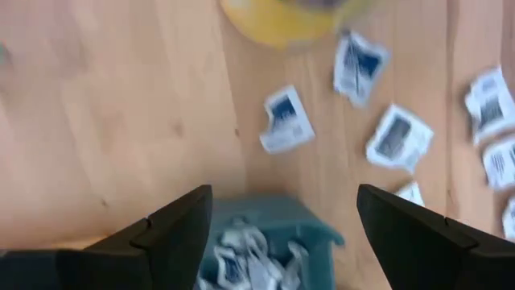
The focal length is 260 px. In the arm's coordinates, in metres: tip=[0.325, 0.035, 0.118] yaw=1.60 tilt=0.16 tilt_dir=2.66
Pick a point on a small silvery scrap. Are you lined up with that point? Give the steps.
Small silvery scrap: at (488, 101)
Going straight down, the gripper lands at: (261, 141)
Error right in the picture ≈ 0.199 m
Error up in the picture ≈ 0.033 m
Picture right, in the arm's axes = (cos(yaw), sin(yaw)) = (cos(1.60), sin(1.60)) = (-0.029, 1.000)
Picture up, in the arm's axes = (-sin(yaw), cos(yaw)) = (-1.000, -0.029)
Move = error right * picture right + error up * picture up = 0.199 * (-0.029, 1.000) + 0.033 * (-1.000, -0.029) = (-0.039, 0.198) m
New position = tip + move = (0.325, 0.035) + (-0.039, 0.198) = (0.286, 0.233) m
Length of the move = sqrt((-0.039)^2 + 0.198^2) = 0.202 m
Lined up (within 0.02 m)? 0.202 >= 0.02, so no
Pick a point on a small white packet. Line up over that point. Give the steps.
Small white packet: at (397, 145)
Going straight down, the gripper lands at: (261, 141)
Error right in the picture ≈ 0.121 m
Error up in the picture ≈ -0.005 m
Picture right, in the arm's axes = (cos(yaw), sin(yaw)) = (cos(1.60), sin(1.60)) = (-0.029, 1.000)
Picture up, in the arm's axes = (-sin(yaw), cos(yaw)) = (-1.000, -0.029)
Move = error right * picture right + error up * picture up = 0.121 * (-0.029, 1.000) + (-0.005) * (-1.000, -0.029) = (0.001, 0.121) m
New position = tip + move = (0.325, 0.035) + (0.001, 0.121) = (0.326, 0.156) m
Length of the move = sqrt(0.001^2 + 0.121^2) = 0.121 m
Lined up to begin with (within 0.02 m)? 0.121 >= 0.02, so no
